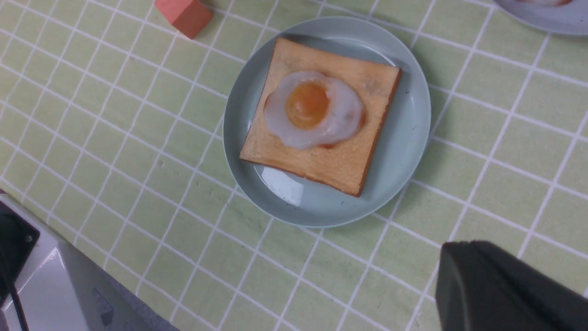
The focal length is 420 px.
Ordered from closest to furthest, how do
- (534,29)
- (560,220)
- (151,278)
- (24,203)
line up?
(560,220) → (534,29) → (151,278) → (24,203)

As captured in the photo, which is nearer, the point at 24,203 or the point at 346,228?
the point at 346,228

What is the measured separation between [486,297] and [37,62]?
0.587 m

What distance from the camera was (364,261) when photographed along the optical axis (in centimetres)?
34.8

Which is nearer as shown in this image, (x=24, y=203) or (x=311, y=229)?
(x=311, y=229)

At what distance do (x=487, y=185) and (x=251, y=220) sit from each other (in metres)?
0.204

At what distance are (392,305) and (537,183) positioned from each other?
145 millimetres

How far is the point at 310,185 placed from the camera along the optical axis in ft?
1.223

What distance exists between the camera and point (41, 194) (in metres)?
0.478

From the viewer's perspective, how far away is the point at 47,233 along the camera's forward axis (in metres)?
0.458

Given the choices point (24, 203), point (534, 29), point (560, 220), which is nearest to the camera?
point (560, 220)

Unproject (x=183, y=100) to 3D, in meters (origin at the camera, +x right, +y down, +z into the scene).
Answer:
(-0.125, -0.075, 0.434)

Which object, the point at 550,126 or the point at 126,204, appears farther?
the point at 126,204

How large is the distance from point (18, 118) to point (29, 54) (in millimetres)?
83

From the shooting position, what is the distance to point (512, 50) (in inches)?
13.25

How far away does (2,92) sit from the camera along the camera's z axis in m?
0.526

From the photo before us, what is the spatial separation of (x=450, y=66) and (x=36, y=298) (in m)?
0.485

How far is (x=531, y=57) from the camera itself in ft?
1.086

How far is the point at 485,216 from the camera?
32.4 cm

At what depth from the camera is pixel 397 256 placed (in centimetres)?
34.0

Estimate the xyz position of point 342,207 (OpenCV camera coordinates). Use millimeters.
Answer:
(34, 29, 358)

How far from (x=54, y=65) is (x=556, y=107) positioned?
531 millimetres

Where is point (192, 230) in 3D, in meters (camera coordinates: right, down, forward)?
(-0.107, 0.056, 0.406)
